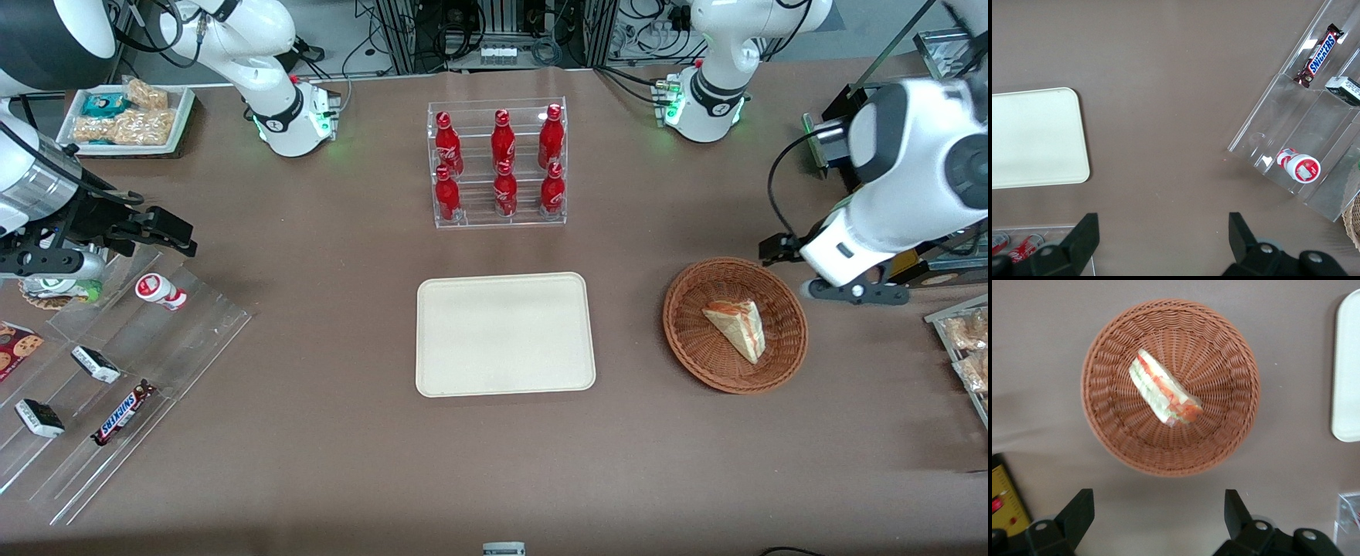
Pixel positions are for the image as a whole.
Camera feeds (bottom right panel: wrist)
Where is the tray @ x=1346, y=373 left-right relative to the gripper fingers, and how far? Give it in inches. right 12.5 in
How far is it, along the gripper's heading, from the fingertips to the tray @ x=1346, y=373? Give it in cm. 25.3 cm
